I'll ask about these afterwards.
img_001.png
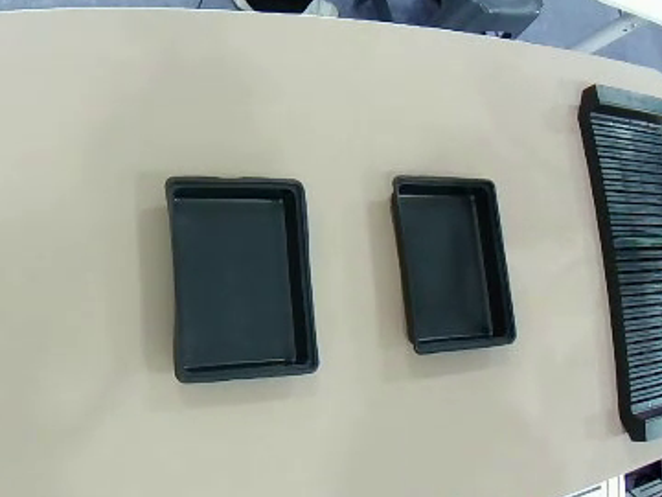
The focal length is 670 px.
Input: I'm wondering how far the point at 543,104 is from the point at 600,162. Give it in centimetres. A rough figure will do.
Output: 11 cm
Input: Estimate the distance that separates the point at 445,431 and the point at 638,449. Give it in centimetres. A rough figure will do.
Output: 34 cm
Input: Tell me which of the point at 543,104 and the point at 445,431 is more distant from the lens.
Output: the point at 543,104
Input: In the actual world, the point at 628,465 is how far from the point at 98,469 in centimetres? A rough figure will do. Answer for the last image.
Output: 69 cm
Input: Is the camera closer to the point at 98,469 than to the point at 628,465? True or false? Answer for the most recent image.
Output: true
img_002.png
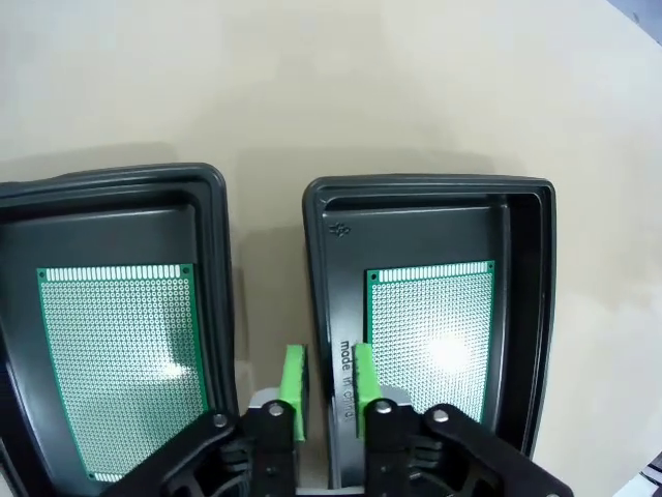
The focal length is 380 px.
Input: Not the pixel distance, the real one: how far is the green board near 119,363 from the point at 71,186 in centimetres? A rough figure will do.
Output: 9 cm
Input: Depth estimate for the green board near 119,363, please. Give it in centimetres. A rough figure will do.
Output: 15 cm
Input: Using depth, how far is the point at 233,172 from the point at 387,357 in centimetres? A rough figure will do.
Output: 11 cm
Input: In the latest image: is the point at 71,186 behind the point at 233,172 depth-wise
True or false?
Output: false
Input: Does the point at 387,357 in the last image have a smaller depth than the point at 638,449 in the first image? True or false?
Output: true
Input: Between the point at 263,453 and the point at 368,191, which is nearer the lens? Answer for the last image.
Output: the point at 263,453
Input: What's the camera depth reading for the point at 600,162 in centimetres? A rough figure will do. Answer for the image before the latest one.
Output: 86 cm
